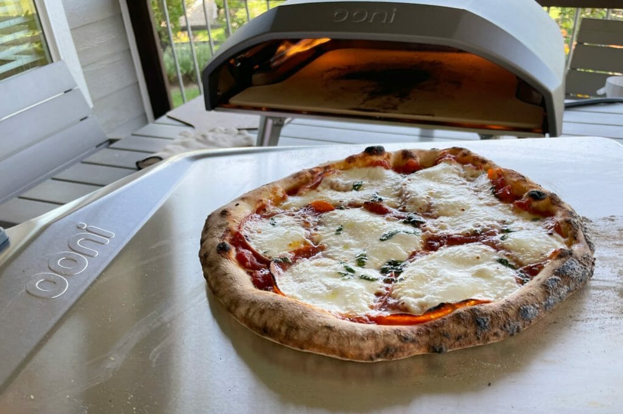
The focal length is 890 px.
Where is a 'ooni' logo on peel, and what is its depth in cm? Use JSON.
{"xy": [68, 262], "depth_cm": 70.4}
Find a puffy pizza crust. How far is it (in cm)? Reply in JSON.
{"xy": [373, 336], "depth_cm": 58.7}
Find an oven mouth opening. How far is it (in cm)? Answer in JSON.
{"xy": [381, 84], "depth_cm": 105.6}
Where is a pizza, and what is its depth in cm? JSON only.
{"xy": [395, 255], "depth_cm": 67.4}
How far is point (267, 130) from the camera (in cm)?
113.7
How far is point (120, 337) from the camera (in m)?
0.627
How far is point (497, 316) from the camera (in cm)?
59.7
